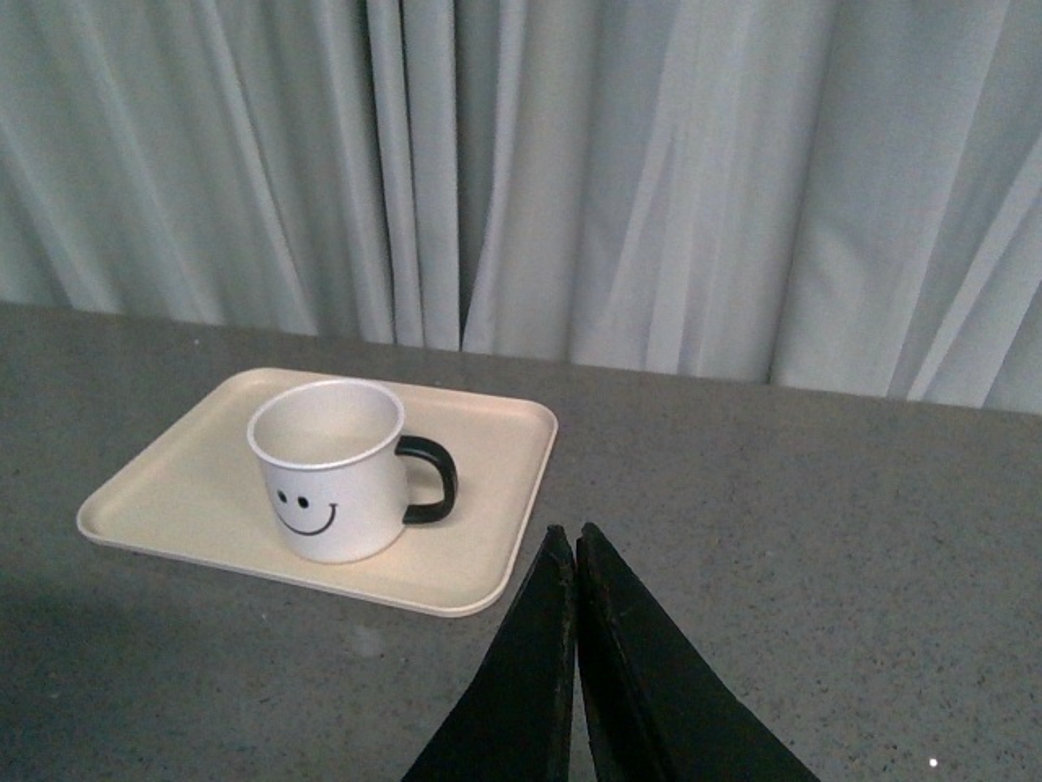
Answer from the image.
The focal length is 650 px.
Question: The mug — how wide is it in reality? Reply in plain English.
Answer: Measured across, the mug comes to 9.6 centimeters.

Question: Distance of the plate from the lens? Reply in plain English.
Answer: The plate is at a depth of 47.8 centimeters.

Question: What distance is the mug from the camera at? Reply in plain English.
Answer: The image puts the mug at a depth of 35.7 centimeters.

